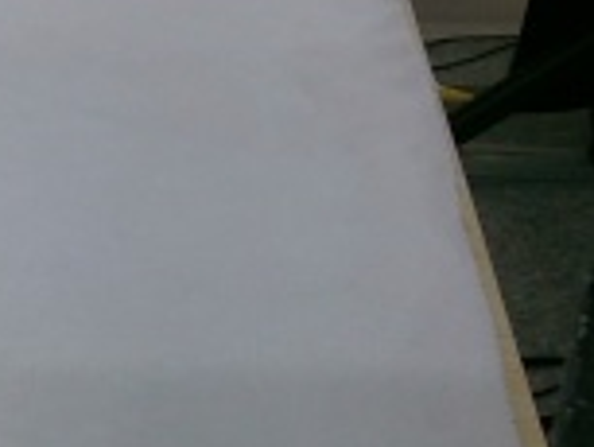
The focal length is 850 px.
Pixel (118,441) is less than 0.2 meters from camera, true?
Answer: yes
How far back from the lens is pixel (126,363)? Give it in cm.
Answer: ~16.3 centimeters
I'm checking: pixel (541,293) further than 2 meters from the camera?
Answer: no
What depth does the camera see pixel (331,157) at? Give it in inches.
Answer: ~8.8 inches
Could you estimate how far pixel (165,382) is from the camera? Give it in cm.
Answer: ~16.1 centimeters
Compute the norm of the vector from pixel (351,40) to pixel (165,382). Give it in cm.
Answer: ~14.9 centimeters
